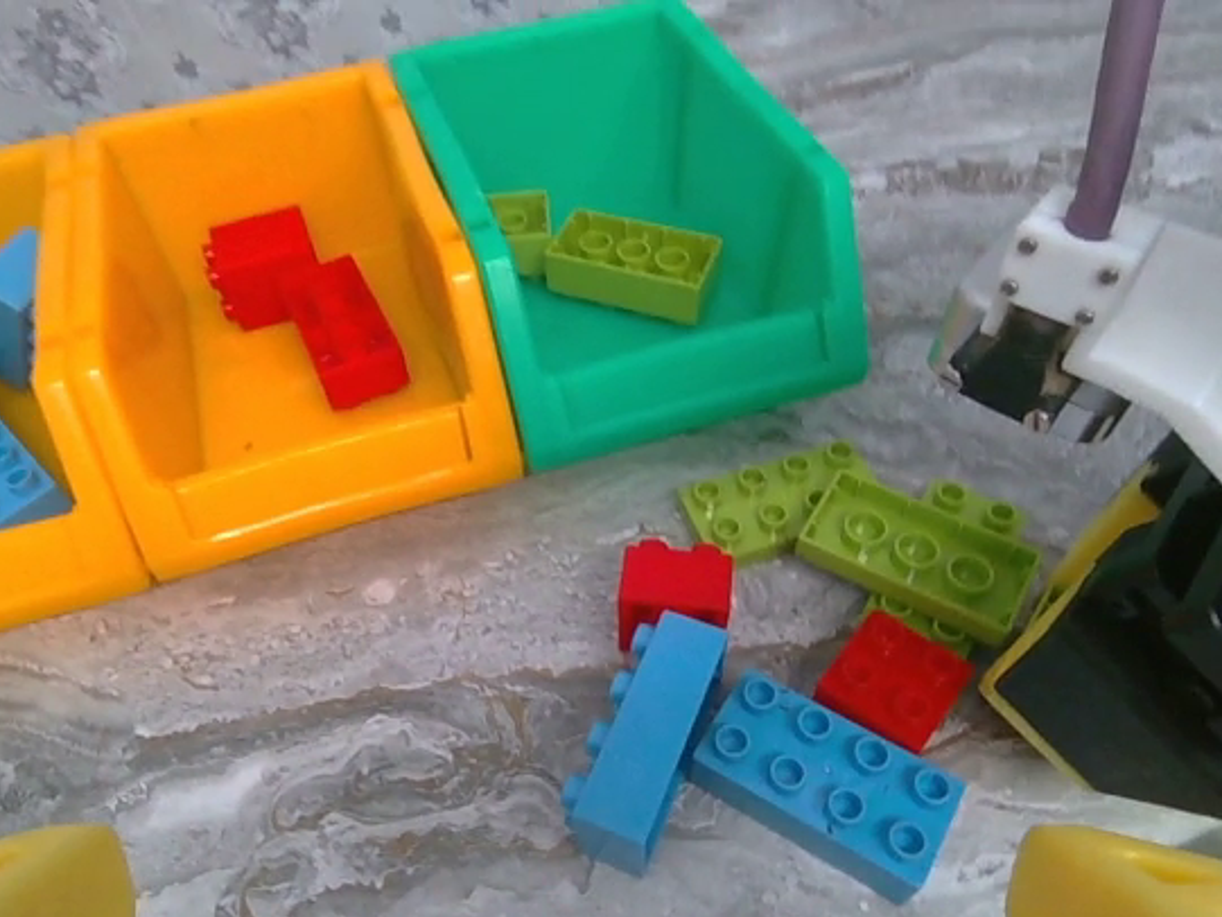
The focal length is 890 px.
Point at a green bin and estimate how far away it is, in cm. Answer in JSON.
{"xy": [678, 385], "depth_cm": 28.6}
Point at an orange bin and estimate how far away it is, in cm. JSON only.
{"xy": [306, 509], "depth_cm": 27.5}
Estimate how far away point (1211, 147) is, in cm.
40.1
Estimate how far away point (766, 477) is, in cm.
29.5
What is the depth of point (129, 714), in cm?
27.6
